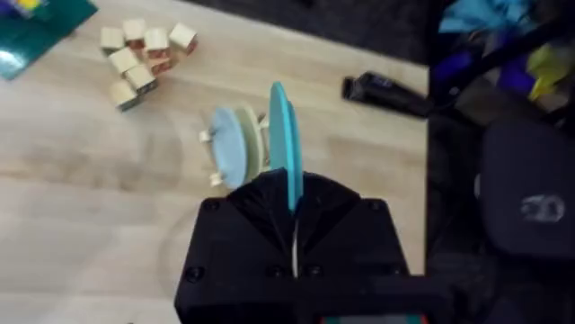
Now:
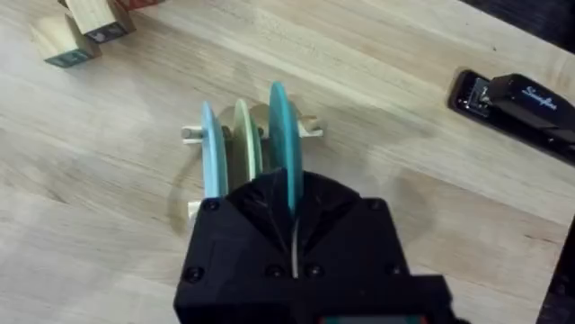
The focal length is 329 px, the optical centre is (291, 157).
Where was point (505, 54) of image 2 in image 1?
[364, 67]
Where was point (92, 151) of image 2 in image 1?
[146, 158]
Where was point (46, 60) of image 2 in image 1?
[116, 107]
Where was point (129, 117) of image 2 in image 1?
[166, 134]
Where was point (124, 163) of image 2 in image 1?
[167, 161]
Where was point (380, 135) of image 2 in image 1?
[311, 120]
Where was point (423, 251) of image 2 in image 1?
[352, 182]
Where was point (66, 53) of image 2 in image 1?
[128, 101]
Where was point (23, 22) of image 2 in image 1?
[93, 90]
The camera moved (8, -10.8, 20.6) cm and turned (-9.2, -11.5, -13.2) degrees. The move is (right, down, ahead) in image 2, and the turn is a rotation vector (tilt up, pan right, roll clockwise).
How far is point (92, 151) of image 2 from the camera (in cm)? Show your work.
In image 1: (146, 158)
Lens distortion: small
Without the rotation = (146, 158) rotated by (9.2, 11.5, 13.2) degrees = (226, 82)
Parallax in x = 226 − 92 = 134 px
Pixels from centre = 226 − 291 = -65 px
Depth = (focal length × move right − pixels from centre × move ahead) ÷ parallax = (329 × 8 − (-65) × 20.6) ÷ 134 = (2632 − (-1339)) ÷ 134 = 3971 ÷ 134 = 29.6 cm
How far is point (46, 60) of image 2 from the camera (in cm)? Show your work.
In image 1: (116, 107)
Lens distortion: small
Without the rotation = (116, 107) rotated by (9.2, 11.5, 13.2) degrees = (208, 27)
Parallax in x = 208 − 46 = 162 px
Pixels from centre = 208 − 291 = -83 px
Depth = (focal length × move right − pixels from centre × move ahead) ÷ parallax = (329 × 8 − (-83) × 20.6) ÷ 162 = (2632 − (-1709.8)) ÷ 162 = 4341.8 ÷ 162 = 26.8 cm
